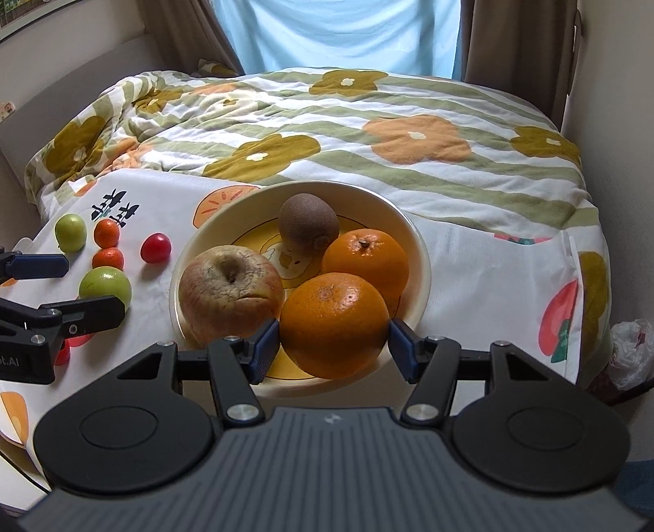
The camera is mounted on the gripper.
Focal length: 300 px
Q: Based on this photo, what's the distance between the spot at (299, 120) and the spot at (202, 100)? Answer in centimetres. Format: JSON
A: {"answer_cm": 52}
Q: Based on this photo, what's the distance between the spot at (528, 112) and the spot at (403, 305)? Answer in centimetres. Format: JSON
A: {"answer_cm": 105}
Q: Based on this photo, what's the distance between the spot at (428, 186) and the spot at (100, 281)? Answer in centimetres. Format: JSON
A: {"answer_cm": 59}
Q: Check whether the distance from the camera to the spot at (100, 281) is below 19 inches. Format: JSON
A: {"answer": true}
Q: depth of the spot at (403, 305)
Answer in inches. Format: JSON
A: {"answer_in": 8}
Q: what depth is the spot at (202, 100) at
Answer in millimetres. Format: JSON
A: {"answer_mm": 1044}
